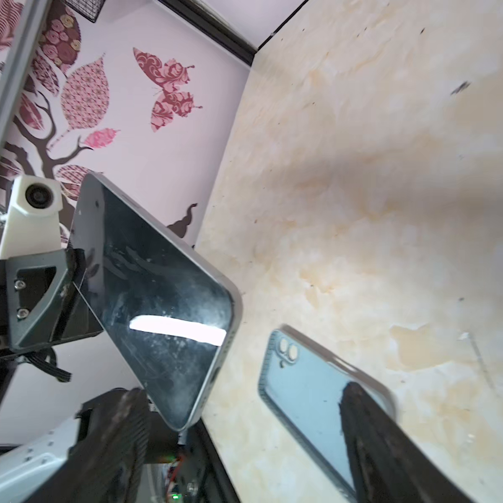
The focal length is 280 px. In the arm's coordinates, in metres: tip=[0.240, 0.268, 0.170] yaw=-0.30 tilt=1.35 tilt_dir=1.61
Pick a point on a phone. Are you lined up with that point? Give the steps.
Phone: pixel (164, 304)
Going straight down, the gripper lands at: (467, 436)
Offset right in the image ≈ -0.031 m
Offset up in the image ≈ 0.041 m
Image right, in the arm's axes = (cos(yaw), sin(yaw)) = (cos(-0.30), sin(-0.30)) = (0.955, -0.296)
Image up, in the arm's axes = (-sin(yaw), cos(yaw)) = (0.296, 0.955)
Move = offset right * image right + offset up * image up = -0.031 * (0.955, -0.296) + 0.041 * (0.296, 0.955) = (-0.017, 0.048) m
Goal = tip + move = (0.240, 0.268) + (-0.017, 0.048) = (0.223, 0.316) m
Length of the move = sqrt((-0.017)^2 + 0.048^2) = 0.051 m
Lined up (within 0.02 m)? 0.051 >= 0.02, so no
